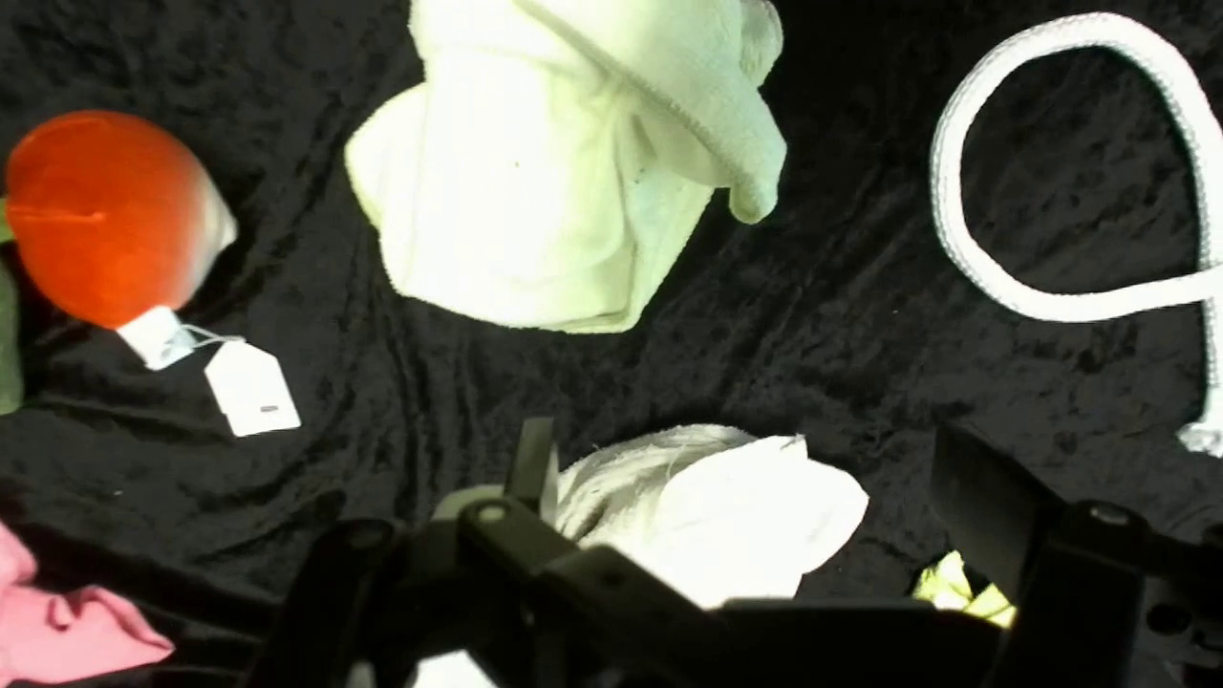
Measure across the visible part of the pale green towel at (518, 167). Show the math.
True size ~ 18.7 cm
Endpoints: (346, 167), (783, 167)
Apparent size = 783 - 346 = 437 px
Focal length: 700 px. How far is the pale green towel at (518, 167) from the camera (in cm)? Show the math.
Distance from the camera = focal length * true size / apparent size = 700 * 18.7 / 437 = 30.0 cm
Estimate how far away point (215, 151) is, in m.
0.314
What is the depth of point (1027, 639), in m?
0.079
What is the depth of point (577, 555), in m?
0.096
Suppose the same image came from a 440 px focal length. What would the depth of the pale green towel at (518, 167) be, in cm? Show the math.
Distance from the camera = focal length * true size / apparent size = 440 * 18.7 / 437 = 18.8 cm
